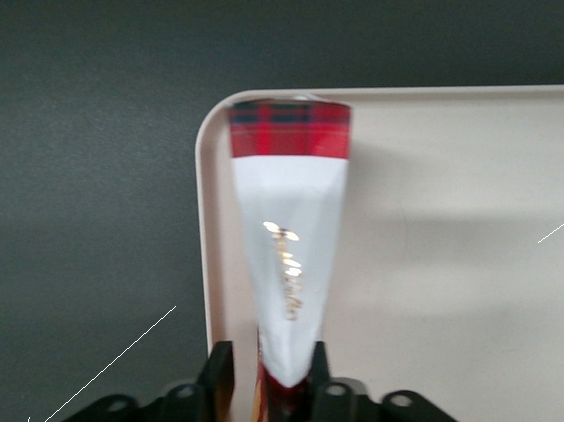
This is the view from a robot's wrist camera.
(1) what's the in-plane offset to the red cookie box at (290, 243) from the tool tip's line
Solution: right by 11mm, up by 54mm
